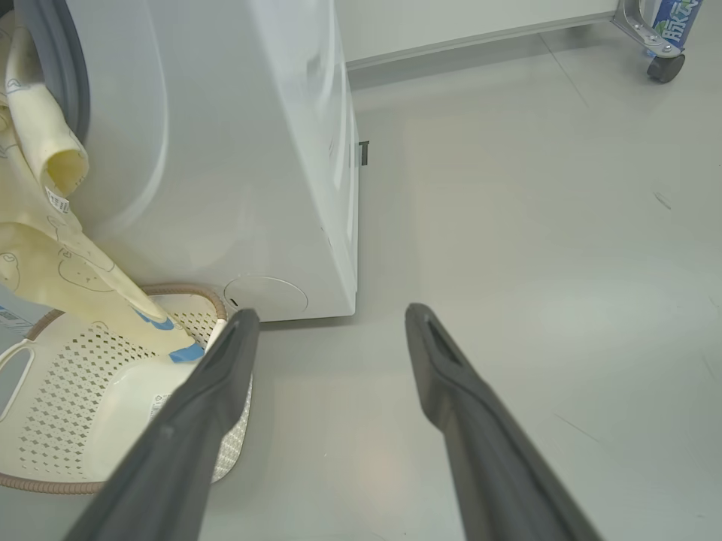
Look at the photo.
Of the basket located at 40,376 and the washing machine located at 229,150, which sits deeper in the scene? The basket is deeper.
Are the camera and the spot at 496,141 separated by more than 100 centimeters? No.
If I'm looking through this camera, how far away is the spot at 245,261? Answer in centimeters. Somewhere near 41.2 centimeters.
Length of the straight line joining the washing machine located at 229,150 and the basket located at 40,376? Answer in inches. About 17.0 inches.
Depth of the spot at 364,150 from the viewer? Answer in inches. Close to 29.9 inches.
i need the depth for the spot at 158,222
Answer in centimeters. The camera is 36.2 centimeters from the spot at 158,222.
